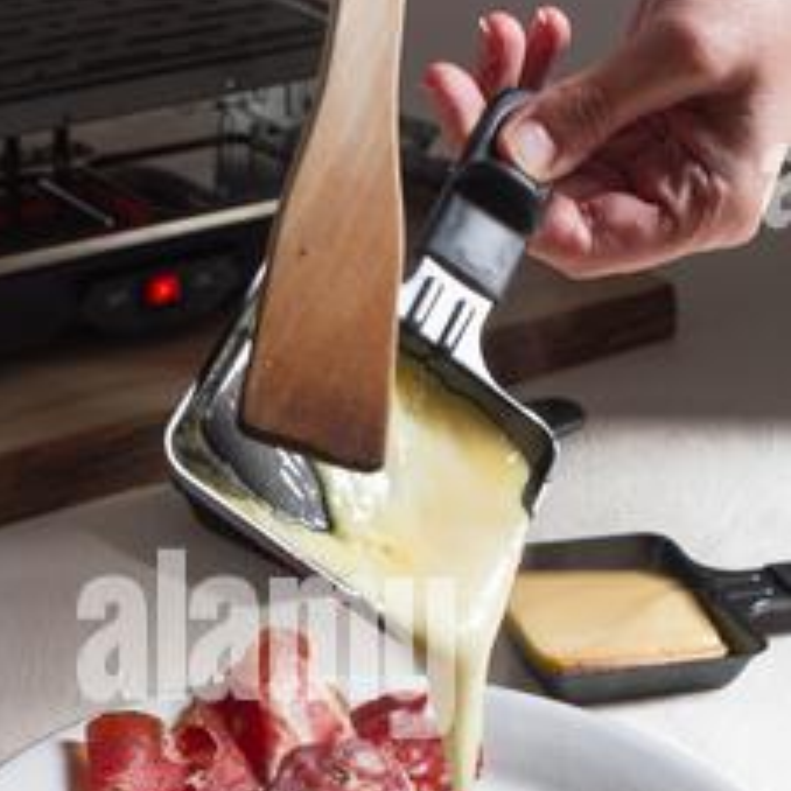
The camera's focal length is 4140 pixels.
To fit around the raclette pan @ column 428, row 341, the fingers should spread 9.7 cm.
The distance separating the raclette pan @ column 428, row 341 and the charcuterie portion @ column 260, row 785 is roughly 14.7 cm.
The camera sees the charcuterie portion at a depth of 119.0 cm.
